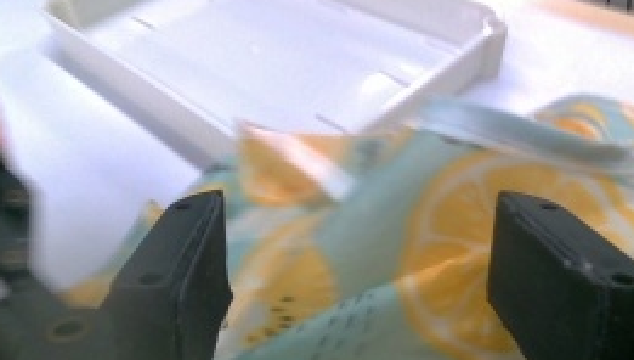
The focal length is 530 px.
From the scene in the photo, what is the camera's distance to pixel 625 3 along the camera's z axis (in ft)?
4.516

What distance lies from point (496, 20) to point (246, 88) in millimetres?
174

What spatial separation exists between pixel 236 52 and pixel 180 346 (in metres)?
0.370

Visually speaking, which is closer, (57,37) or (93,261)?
(93,261)

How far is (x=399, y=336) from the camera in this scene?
0.195m

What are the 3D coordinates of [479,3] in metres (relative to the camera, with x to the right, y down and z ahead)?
(0.111, -0.120, 0.365)

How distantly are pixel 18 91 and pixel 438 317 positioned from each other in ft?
1.207

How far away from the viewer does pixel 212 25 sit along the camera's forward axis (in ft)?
1.480

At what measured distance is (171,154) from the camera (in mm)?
336

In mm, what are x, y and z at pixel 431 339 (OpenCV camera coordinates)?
(42, 59, 194)

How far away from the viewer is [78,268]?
10.83 inches

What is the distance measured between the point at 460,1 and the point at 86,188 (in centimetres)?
28.1

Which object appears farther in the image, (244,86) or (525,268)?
(244,86)

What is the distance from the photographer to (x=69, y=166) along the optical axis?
33.6 centimetres

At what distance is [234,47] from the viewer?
0.422m

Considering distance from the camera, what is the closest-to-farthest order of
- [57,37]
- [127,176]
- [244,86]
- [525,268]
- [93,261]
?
[525,268] < [93,261] < [127,176] < [244,86] < [57,37]

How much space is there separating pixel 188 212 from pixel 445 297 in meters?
0.134

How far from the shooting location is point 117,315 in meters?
0.068

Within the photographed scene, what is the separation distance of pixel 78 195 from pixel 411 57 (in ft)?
0.808

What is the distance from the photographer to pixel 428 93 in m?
0.320

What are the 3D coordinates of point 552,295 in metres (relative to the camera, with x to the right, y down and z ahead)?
(0.035, 0.017, 0.078)

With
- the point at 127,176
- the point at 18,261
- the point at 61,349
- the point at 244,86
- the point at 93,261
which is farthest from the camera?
the point at 244,86

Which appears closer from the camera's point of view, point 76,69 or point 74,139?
point 74,139
